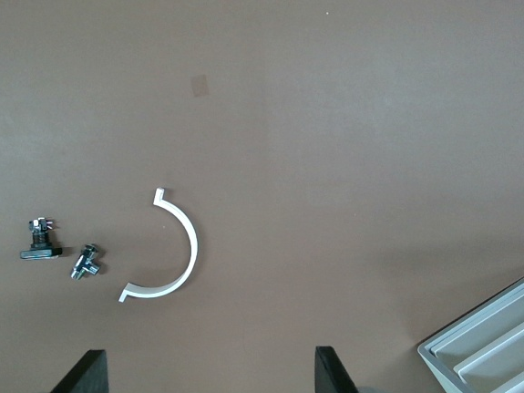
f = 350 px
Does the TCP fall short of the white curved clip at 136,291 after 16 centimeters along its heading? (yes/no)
yes
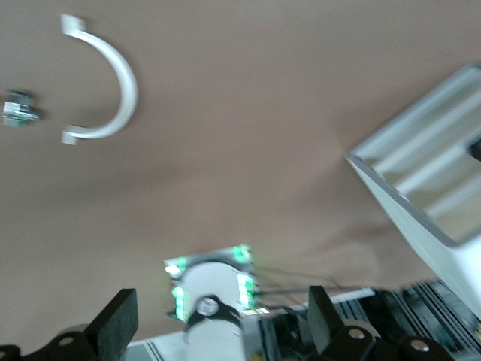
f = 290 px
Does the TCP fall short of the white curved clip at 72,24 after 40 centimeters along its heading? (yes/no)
no
